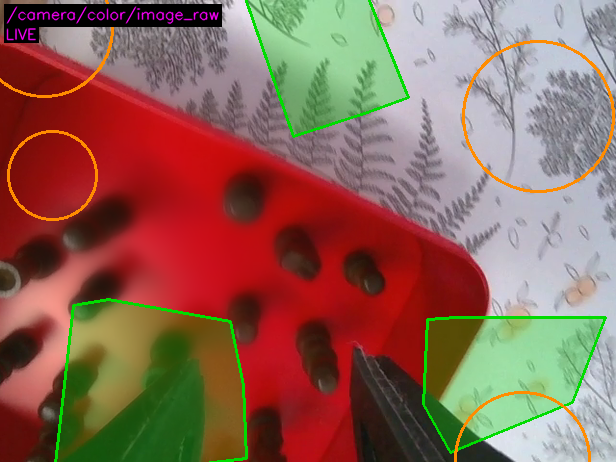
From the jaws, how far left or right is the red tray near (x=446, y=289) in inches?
2.5 inches to the right
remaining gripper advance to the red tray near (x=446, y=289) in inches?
approximately 2.7 inches
